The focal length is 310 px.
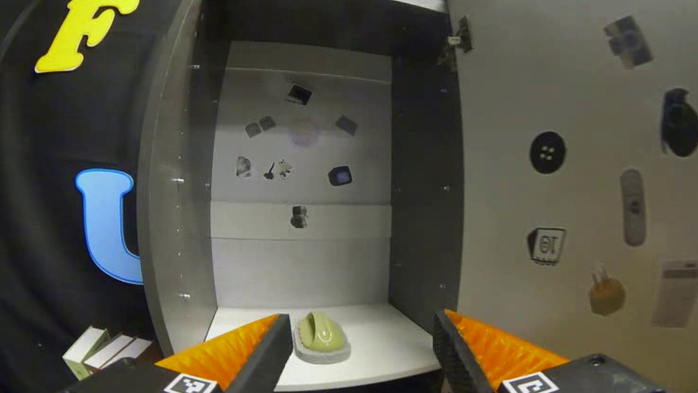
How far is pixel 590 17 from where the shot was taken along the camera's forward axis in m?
0.144

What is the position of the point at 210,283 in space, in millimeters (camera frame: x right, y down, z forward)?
(-260, 190, 510)

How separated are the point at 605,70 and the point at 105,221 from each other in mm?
931

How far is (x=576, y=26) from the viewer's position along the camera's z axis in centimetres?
16.3

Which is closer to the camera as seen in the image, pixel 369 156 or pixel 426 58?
pixel 426 58

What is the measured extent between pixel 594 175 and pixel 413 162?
0.377 m

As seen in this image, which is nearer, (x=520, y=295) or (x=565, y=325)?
(x=565, y=325)

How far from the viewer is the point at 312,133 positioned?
61.4cm

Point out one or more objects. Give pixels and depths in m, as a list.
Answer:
- grey cabinet (174, 187): 0.321 m

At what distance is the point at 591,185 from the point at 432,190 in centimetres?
29.3

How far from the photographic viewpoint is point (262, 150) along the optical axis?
586 mm

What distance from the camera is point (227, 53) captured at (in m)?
0.538

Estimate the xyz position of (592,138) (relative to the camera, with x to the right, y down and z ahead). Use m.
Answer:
(0.189, -0.046, 0.176)

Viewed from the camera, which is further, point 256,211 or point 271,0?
point 256,211

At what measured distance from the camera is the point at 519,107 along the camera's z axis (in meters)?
0.255

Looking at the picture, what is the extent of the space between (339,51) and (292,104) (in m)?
0.185

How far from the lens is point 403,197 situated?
58.5 centimetres

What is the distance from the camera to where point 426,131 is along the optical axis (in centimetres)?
48.5
